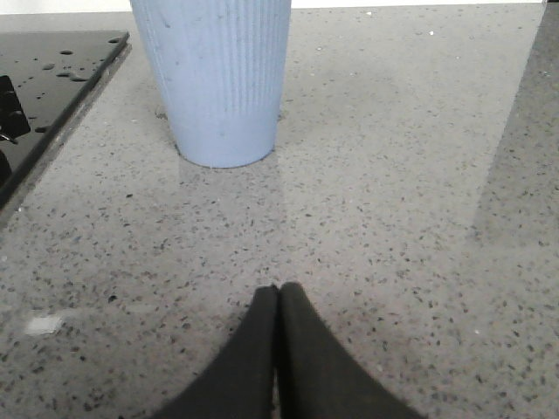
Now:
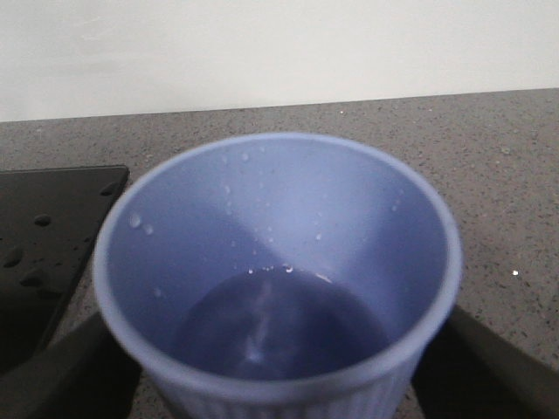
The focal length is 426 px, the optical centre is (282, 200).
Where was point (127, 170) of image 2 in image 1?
[127, 32]
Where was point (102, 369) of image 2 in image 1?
on the gripper
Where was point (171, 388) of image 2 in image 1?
on the gripper
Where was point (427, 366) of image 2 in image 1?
on the gripper
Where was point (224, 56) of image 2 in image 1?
out of view
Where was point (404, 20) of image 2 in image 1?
out of view
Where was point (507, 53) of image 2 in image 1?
out of view
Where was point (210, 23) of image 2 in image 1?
out of view
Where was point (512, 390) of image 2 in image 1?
on the gripper
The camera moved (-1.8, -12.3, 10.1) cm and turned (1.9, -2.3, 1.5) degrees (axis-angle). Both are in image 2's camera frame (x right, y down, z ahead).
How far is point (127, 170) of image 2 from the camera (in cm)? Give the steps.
Same point in image 1: (127, 32)
Lens distortion: small
With the camera's turn undone = (127, 32) rotated by (-1.9, 2.3, -1.5) degrees = (144, 54)
Parallax in y = 54 - 170 = -116 px
Pixels from centre = 54 - 200 = -146 px
Depth = (focal length * move down - pixels from centre * move ahead) / parallax = (426 * (-12.3) - (-146) * 10.1) / (-116) = (-5239.8 - (-1474.6)) / (-116) = -3765.2 / (-116) = 32.5 cm
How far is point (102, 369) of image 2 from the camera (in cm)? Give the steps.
Same point in image 1: it moves with the camera, so can't triangulate
Depth: about 8.5 cm
